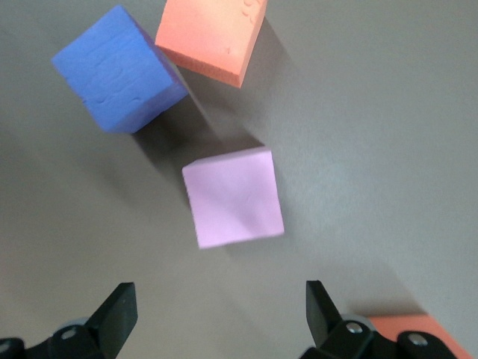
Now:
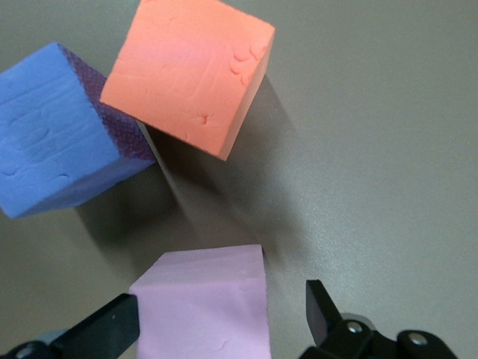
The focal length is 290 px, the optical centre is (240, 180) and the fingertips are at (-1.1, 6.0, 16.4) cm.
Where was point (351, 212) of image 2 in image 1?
[337, 119]
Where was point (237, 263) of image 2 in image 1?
[253, 150]
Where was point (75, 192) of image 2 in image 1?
[141, 114]
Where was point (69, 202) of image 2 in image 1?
[134, 125]
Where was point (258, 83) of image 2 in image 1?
[261, 22]
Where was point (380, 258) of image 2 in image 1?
[360, 151]
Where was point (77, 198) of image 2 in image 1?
[139, 122]
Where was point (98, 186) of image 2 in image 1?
[152, 112]
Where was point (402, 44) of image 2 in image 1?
out of view
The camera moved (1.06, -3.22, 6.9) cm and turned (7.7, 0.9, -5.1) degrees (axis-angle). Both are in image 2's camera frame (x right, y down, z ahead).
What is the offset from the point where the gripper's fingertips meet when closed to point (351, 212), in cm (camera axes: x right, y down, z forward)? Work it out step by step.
Same point in image 1: (337, 119)
Lens distortion: small
Corrected for the turn = (337, 119) rotated by (-7.7, -0.9, 5.1) degrees = (334, 167)
Parallax in y = 167 - 212 = -45 px
Pixels from centre = 167 - 180 = -13 px
Depth = (focal length · move down - pixels from centre · move ahead) / parallax = (290 · (-3.22) - (-13) · 6.9) / (-45) = (-933.8 - (-89.7)) / (-45) = -844.1 / (-45) = 18.8 cm
Right of the camera = (x - centre x) · depth / focal length = (351 - 240) · 18.8 / 290 = 7.2 cm
Down from the camera = (y - centre y) · depth / focal length = (212 - 180) · 18.8 / 290 = 2.1 cm
From the fingertips = (right, down, depth) - fingertips = (7.2, 2.1, 18.8) - (-1.1, 6.0, 16.4) = (8.3, -3.9, 2.4) cm
Would the fingertips close on that exact spot? no
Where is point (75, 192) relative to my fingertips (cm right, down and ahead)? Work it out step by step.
Same point in image 1: (141, 114)
Lens distortion: small
Corrected for the turn = (141, 114) rotated by (-7.7, -0.9, 5.1) degrees = (143, 145)
Parallax in x = 143 - 75 = 68 px
Pixels from centre = 143 - 240 = -97 px
Depth = (focal length · move right - pixels from centre · move ahead) / parallax = (290 · 1.06 - (-97) · 6.9) / 68 = (307.4 - (-669.3)) / 68 = 976.7 / 68 = 14.4 cm
Right of the camera = (x - centre x) · depth / focal length = (75 - 240) · 14.4 / 290 = -8.2 cm
Down from the camera = (y - centre y) · depth / focal length = (192 - 180) · 14.4 / 290 = 0.6 cm
From the fingertips = (right, down, depth) - fingertips = (-8.2, 0.6, 14.4) - (-1.1, 6.0, 16.4) = (-7.1, -5.4, -2.0) cm
Would the fingertips close on that exact spot? no
